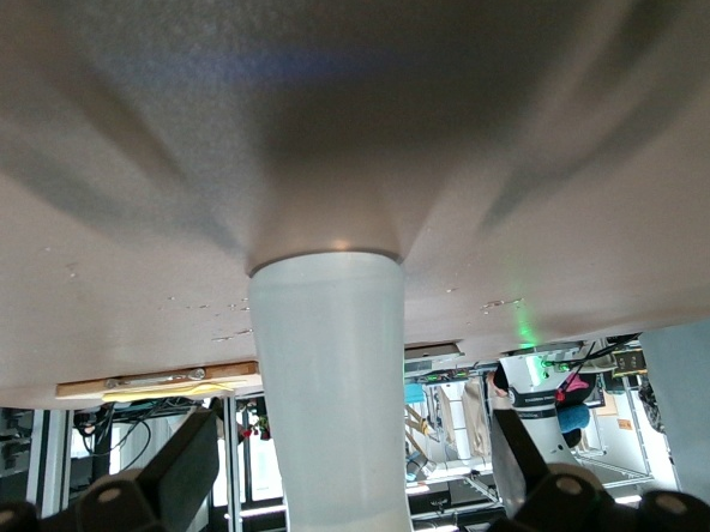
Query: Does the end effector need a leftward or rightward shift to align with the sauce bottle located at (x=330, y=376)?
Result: left
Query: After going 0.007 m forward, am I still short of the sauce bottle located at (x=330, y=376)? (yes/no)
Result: yes
